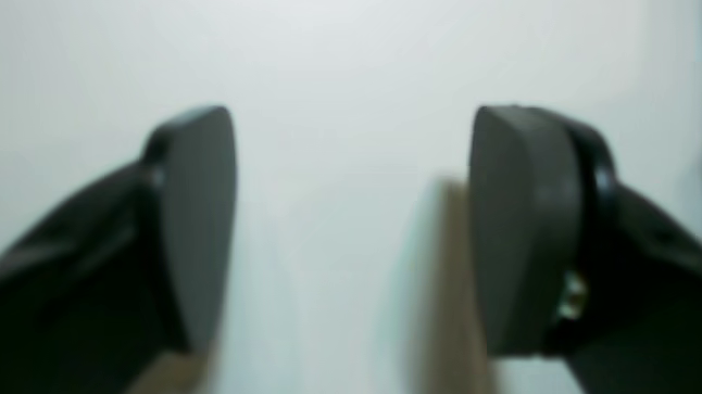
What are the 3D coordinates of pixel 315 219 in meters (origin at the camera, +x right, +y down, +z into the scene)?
(-0.008, 0.005, 0.131)

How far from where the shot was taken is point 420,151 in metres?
0.133

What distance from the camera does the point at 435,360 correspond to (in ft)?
0.440

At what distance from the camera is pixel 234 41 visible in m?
0.130

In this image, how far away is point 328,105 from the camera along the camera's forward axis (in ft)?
0.430

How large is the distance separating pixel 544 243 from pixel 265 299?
0.070 metres

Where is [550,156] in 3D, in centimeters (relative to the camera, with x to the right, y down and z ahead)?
(2.8, -0.6, 8.1)

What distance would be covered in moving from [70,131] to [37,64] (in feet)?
0.051

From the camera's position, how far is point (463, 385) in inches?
5.32

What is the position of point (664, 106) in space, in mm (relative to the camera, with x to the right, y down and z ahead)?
(75, -22, 140)

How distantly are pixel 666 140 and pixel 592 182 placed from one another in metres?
0.075

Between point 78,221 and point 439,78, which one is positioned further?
point 439,78

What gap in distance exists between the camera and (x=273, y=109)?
0.130 m

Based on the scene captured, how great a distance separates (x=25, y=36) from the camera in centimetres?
12.5

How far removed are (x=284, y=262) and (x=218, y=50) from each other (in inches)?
1.92

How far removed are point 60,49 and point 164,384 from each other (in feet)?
0.248

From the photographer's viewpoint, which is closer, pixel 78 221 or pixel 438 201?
pixel 78 221

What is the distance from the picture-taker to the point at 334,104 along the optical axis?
13.1cm

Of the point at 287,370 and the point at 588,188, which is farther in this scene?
the point at 287,370

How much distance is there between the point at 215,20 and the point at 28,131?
4.6 cm

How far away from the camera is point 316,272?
131 millimetres
